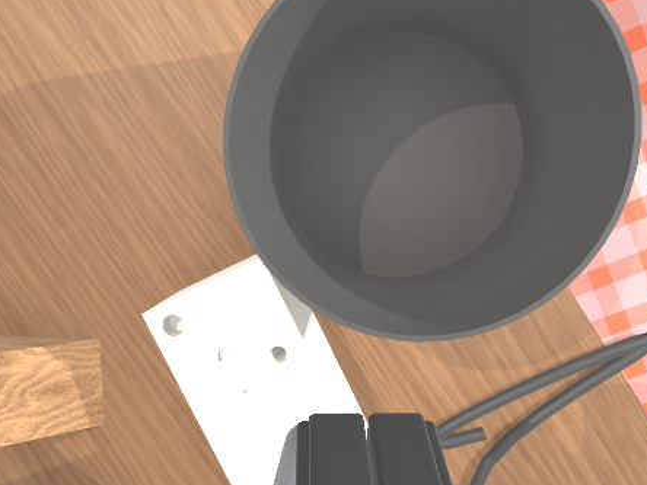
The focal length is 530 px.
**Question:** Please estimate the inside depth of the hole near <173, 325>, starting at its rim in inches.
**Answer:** 0.4

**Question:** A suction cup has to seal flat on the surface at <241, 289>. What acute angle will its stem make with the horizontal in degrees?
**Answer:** 90

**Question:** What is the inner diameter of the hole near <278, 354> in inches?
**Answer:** 0.3

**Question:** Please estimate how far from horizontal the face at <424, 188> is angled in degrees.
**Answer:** 0

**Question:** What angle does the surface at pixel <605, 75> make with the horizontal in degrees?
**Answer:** 90

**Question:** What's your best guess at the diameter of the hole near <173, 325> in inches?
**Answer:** 0.4

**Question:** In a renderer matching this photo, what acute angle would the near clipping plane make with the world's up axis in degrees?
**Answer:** 83

